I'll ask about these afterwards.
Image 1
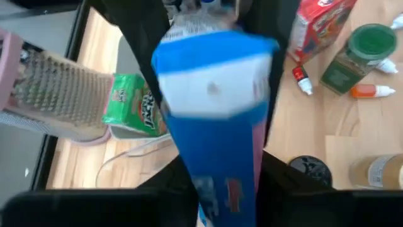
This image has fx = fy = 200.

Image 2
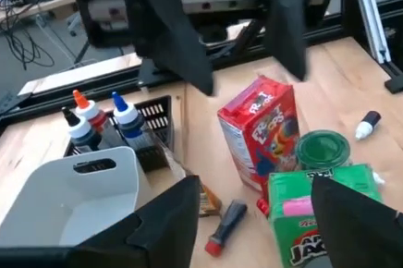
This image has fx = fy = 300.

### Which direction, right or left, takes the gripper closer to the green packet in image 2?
right

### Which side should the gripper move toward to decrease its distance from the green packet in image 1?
left

